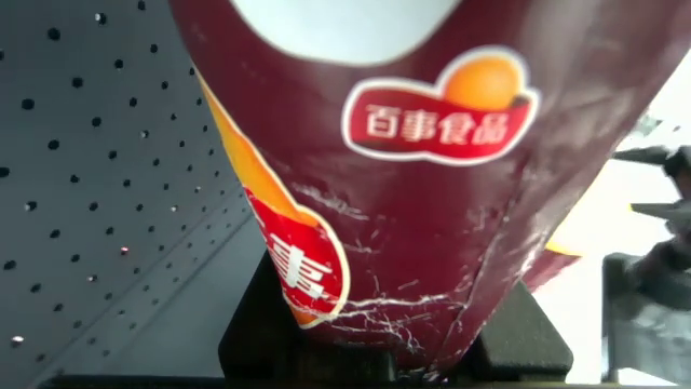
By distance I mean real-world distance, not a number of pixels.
How far is it from the spot at [651, 267] over to the spot at [161, 131]? 62.4 cm
For the spot at [614, 275] and the spot at [161, 131], which is farther from the camera? The spot at [614, 275]
Does the camera see the spot at [663, 265] from a shorter distance than the spot at [107, 51]? No
Report the depth value at the spot at [164, 367]. 28.3 cm
Depth to the spot at [651, 267], please. 48.8 cm
What's the range from the camera to the spot at [221, 230]? 35.5 cm
Please compute the straight-line distance between the spot at [221, 230] and the spot at [614, 275]. 56.6 cm
